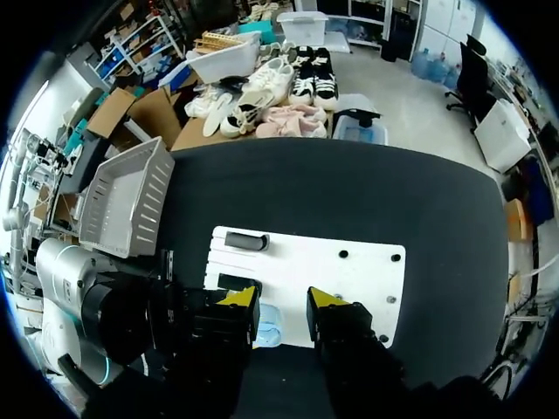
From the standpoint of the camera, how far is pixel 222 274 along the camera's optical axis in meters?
0.234

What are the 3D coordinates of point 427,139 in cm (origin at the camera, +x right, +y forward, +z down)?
(123.6, 111.1, -68.7)

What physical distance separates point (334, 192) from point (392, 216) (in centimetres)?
10.2

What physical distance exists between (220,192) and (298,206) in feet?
0.459

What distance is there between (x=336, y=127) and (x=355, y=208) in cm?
87.6

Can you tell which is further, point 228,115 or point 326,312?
point 228,115

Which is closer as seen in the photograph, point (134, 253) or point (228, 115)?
point (134, 253)

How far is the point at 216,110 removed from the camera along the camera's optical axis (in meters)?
0.676

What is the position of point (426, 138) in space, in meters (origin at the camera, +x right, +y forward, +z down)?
(1.229, 1.114, -0.695)

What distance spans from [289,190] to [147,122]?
145.9cm

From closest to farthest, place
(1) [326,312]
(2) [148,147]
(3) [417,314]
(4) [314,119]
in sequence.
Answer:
(1) [326,312] → (3) [417,314] → (2) [148,147] → (4) [314,119]

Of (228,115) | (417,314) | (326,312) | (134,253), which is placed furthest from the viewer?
(228,115)

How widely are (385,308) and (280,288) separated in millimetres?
155

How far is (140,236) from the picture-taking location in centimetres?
25.7

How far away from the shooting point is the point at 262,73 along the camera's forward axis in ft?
2.060

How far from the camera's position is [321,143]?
0.310 m

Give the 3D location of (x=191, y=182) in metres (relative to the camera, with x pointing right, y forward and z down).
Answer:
(-0.183, 0.331, -0.074)

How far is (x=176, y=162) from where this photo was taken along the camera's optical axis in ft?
1.170

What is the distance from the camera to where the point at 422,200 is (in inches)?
9.89

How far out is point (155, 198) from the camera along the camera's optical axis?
0.303 meters

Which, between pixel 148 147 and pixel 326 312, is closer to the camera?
pixel 326 312

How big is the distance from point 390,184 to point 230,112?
62.7 centimetres

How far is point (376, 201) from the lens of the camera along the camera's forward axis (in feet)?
0.868
